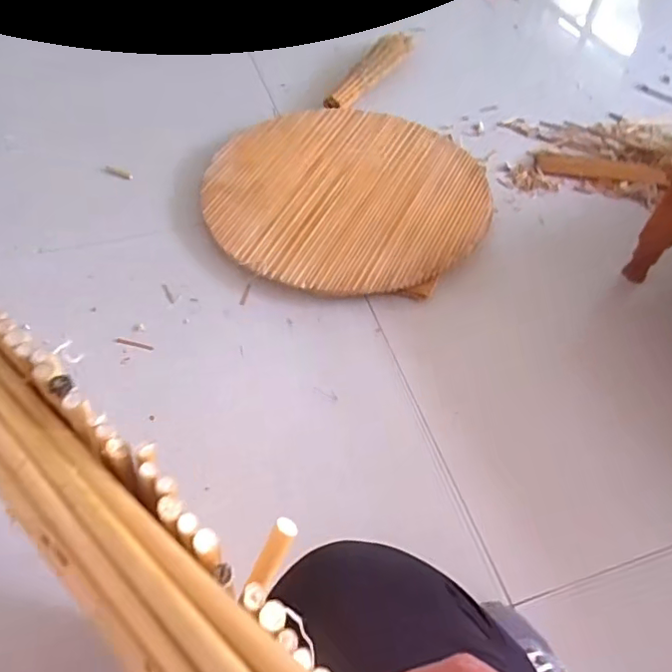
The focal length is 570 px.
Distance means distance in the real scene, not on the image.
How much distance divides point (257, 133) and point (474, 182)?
1.553 feet

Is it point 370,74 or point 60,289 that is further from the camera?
point 370,74

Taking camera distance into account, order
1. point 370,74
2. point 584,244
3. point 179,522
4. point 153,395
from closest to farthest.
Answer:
point 179,522, point 153,395, point 584,244, point 370,74

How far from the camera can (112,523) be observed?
0.180 m

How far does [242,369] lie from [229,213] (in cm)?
33.9

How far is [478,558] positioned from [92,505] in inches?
25.40

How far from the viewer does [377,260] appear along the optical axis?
1028 mm

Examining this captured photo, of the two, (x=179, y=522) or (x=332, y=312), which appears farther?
(x=332, y=312)

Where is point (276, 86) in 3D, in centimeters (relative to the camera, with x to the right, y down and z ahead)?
(-14.7, -62.0, 140.6)

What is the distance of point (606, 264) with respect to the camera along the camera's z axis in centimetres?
109.6

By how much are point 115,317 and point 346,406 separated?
434 mm

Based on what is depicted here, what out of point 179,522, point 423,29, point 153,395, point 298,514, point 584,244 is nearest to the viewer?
point 179,522

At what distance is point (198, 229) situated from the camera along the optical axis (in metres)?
1.076

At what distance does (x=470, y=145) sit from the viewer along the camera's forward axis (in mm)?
1294

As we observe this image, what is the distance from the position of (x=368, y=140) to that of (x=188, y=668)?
48.30 inches

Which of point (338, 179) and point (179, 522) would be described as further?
point (338, 179)

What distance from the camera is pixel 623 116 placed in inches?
53.72

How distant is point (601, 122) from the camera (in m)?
1.355

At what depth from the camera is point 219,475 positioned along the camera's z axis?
2.553 ft

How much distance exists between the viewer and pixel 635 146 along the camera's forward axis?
1290mm

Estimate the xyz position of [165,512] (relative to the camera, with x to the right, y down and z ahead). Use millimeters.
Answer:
(-56, 58, 184)

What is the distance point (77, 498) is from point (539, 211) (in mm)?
1145

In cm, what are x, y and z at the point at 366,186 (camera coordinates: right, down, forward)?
(6.2, -30.6, 116.2)
